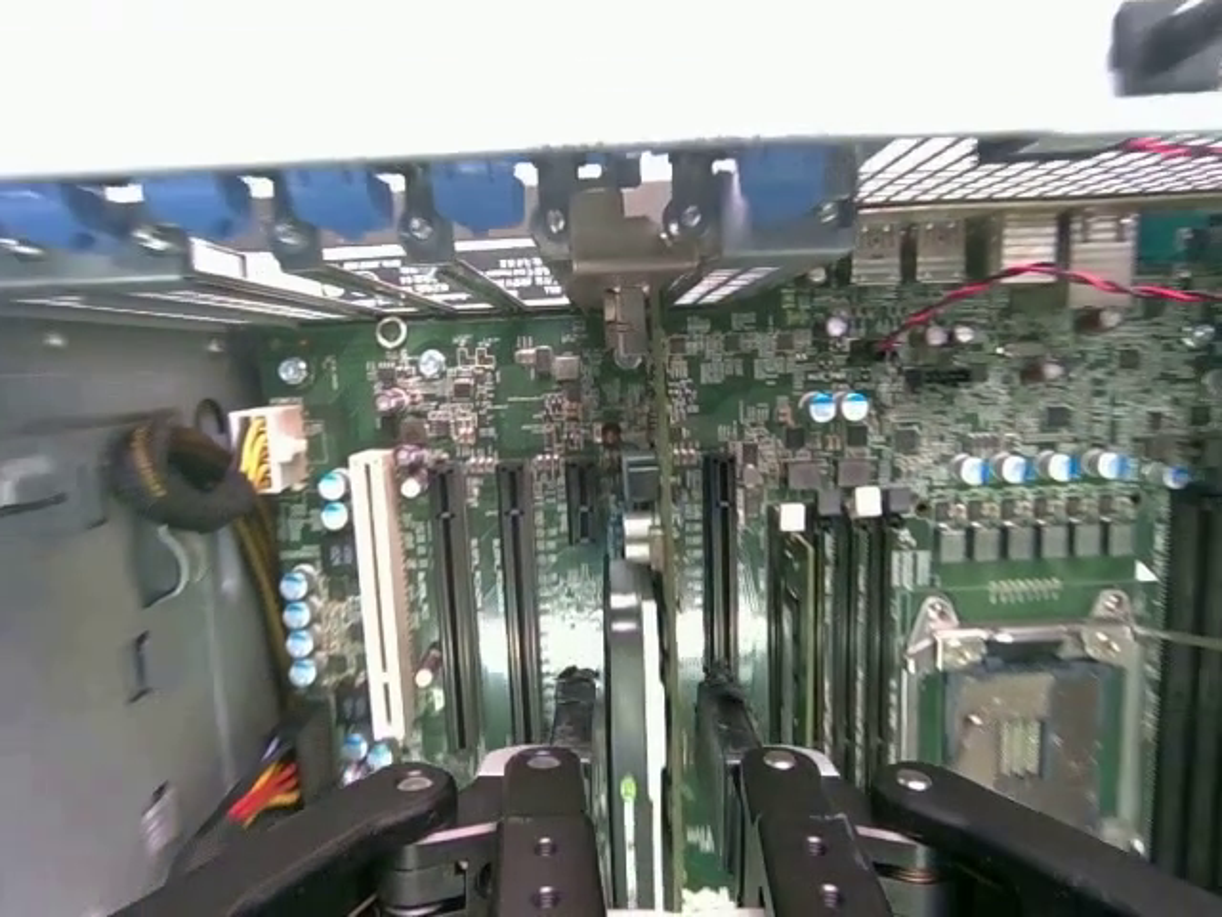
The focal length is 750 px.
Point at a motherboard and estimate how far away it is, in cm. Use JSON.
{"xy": [905, 545], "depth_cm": 23.0}
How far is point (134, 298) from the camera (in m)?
0.135
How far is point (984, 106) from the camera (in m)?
0.072
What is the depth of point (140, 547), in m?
0.177
